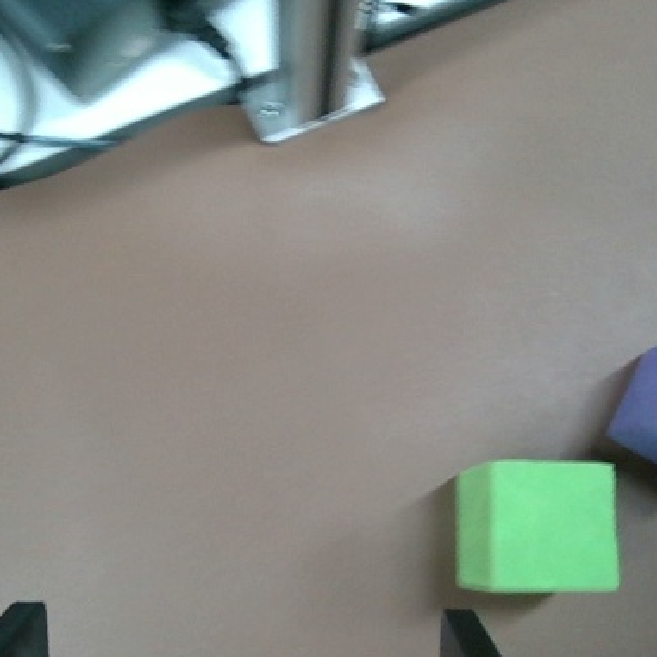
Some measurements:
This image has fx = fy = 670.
Q: Starting from the centre of the picture, which direction leads away from the green block at (x=538, y=525), right or left?
A: left
Q: Would the NumPy slice img[:, :img.shape[1] // 2] include the green block at (x=538, y=525)?
A: no
